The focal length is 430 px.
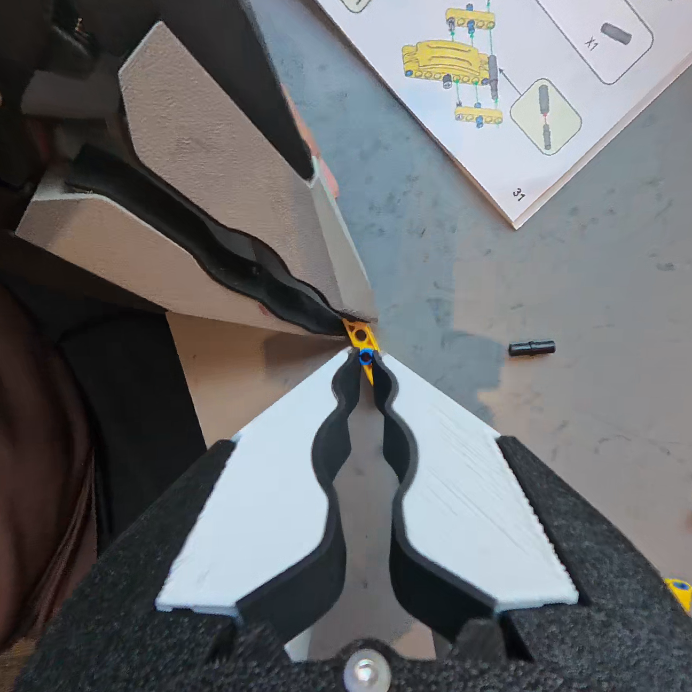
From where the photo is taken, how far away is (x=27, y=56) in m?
0.088

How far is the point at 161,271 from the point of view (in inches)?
5.03

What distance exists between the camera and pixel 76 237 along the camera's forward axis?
118 mm

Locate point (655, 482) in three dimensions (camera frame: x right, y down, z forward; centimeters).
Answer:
(12.4, 5.5, 15.8)

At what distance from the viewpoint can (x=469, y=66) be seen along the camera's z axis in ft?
0.512

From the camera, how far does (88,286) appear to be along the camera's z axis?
0.130 meters

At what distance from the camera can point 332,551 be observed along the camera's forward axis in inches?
2.69

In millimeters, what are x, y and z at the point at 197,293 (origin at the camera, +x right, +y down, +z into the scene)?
(-43, -14, 134)

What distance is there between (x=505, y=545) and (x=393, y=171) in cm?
13.8

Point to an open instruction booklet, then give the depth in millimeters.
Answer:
(551, 26), 151 millimeters

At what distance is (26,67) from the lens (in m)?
0.090

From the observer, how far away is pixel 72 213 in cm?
11.3

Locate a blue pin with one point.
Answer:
(365, 358)

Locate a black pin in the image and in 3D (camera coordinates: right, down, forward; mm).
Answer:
[531, 347], at (70, 2, 157)

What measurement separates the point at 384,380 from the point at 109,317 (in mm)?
259

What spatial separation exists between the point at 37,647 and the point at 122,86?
3.89 inches
